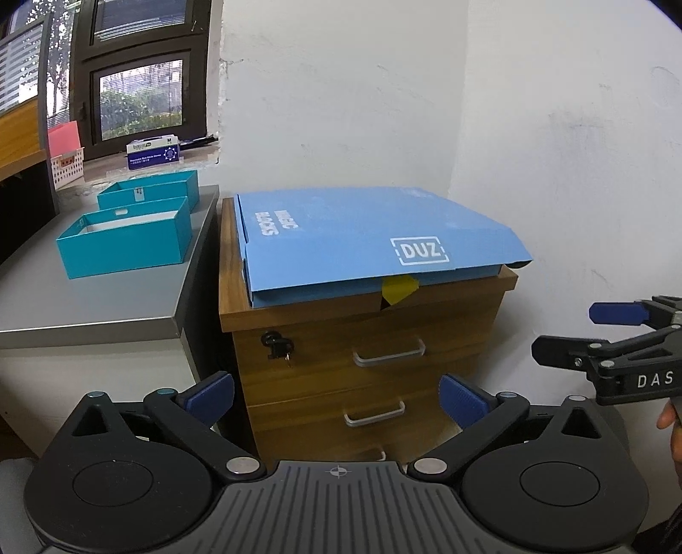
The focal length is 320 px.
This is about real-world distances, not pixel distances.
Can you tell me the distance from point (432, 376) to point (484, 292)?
161 mm

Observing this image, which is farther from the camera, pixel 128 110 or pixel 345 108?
pixel 128 110

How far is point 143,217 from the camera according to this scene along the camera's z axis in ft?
1.143

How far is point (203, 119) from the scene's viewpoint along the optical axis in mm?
1247

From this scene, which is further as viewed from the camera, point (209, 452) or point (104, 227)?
point (104, 227)

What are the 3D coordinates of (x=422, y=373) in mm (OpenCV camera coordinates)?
(130, 119, 471)

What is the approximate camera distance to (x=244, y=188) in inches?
26.25

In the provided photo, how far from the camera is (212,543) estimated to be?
0.120 ft

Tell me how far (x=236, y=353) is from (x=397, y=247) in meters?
0.205

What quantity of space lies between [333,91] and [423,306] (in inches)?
20.45

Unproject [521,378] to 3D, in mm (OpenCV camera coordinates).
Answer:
(412, 186, 619)

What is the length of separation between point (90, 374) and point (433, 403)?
1.731ft

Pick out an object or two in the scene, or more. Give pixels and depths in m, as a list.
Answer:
- grey tabletop (85, 294): 0.261 m

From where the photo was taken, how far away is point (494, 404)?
91 mm

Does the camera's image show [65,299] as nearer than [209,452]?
No

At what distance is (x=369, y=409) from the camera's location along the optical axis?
0.479 meters

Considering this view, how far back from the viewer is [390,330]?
395 mm

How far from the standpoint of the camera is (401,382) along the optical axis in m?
0.464
